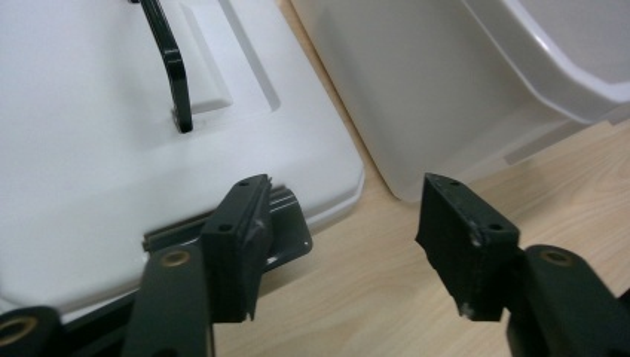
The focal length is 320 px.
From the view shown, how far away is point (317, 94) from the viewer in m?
0.20

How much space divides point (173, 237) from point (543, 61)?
0.499 ft

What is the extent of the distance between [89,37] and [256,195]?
0.542ft

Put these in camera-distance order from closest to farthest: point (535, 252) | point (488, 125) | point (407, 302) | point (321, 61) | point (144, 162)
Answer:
point (535, 252)
point (488, 125)
point (144, 162)
point (407, 302)
point (321, 61)

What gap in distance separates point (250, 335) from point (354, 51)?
0.564 feet

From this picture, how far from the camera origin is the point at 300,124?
7.49 inches

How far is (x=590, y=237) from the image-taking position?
25.1 centimetres

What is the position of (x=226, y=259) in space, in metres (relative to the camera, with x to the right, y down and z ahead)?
(-0.019, 0.018, 0.072)

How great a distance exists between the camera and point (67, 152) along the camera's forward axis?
149 mm

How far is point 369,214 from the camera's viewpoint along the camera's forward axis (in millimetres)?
200

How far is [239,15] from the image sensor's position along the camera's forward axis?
0.716ft

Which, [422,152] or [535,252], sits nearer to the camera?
[535,252]

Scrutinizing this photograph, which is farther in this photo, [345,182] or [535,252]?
[345,182]

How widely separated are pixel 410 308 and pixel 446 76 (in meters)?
0.13

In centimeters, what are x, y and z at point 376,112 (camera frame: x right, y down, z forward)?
(3.9, -4.0, 19.8)

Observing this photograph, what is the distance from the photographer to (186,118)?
0.16 meters

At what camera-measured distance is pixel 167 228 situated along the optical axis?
0.14m

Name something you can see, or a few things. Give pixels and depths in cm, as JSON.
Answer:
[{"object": "grey latch", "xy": [290, 226], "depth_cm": 15.2}, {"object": "bin wall", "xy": [430, 89], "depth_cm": 15.4}]
